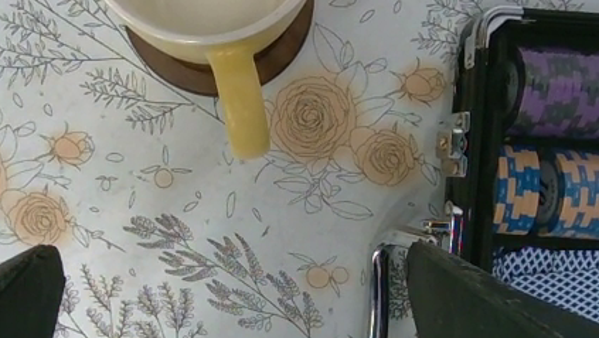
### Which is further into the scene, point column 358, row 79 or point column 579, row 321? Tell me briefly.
Looks like point column 358, row 79.

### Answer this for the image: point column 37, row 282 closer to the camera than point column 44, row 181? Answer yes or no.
yes

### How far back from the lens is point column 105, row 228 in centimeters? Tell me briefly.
Maybe 29.1 cm.

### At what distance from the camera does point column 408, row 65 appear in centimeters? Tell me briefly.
Depth: 30.4 cm.

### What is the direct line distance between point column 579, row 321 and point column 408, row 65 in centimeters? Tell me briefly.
21.8 cm or so.

